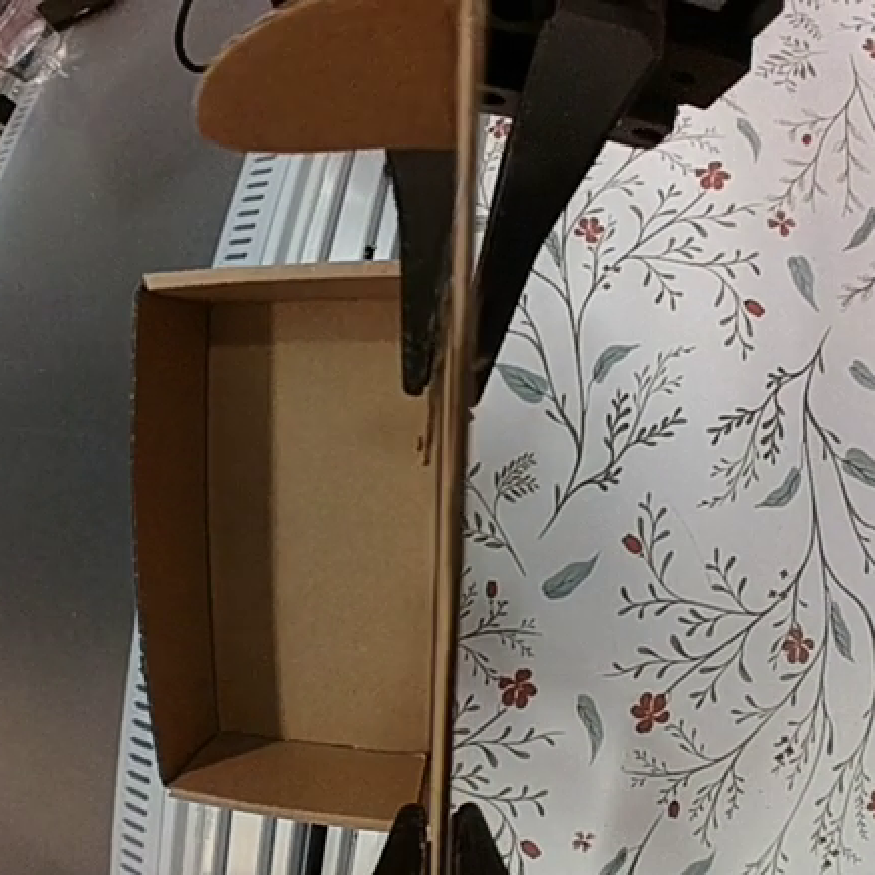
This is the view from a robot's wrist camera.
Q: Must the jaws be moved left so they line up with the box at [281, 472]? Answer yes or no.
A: yes
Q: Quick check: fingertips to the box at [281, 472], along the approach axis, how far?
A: 162 mm
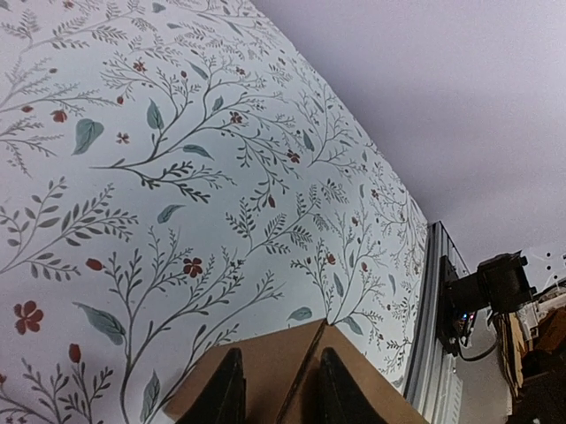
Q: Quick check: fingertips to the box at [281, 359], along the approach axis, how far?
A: 8 mm
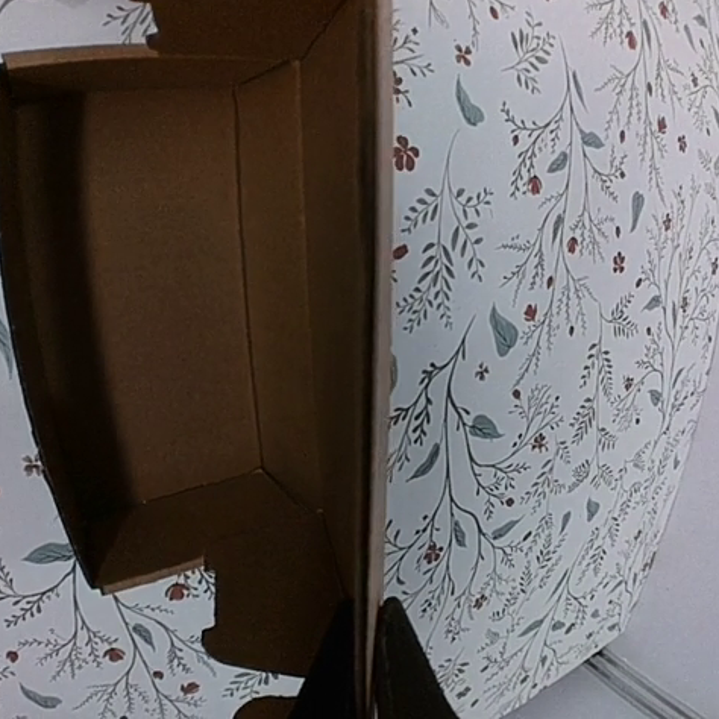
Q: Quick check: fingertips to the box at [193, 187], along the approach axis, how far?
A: 134 mm
